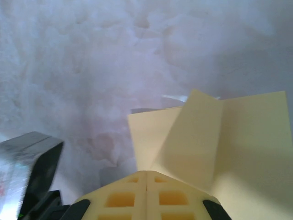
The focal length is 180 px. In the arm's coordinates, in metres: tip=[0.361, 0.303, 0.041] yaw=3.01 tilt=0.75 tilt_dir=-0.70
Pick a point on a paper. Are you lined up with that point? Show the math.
Paper: at (238, 137)
Spot straight below the gripper: (173, 164)
Offset right in the picture ≈ 0.036 m
Offset up in the picture ≈ 0.022 m
Picture right, in the arm's axes = (cos(yaw), sin(yaw)) = (cos(3.01), sin(3.01)) = (-0.991, 0.131)
Picture up, in the arm's axes = (-sin(yaw), cos(yaw)) = (-0.131, -0.991)
Move = offset right × picture right + offset up × picture up = 0.036 × (-0.991, 0.131) + 0.022 × (-0.131, -0.991) = (-0.039, -0.017) m
New position = tip + move = (0.361, 0.303) + (-0.039, -0.017) = (0.322, 0.286) m
Length of the move = √((-0.039)² + (-0.017)²) = 0.043 m
Lined up (within 0.02 m)? 0.043 ≥ 0.02, so no
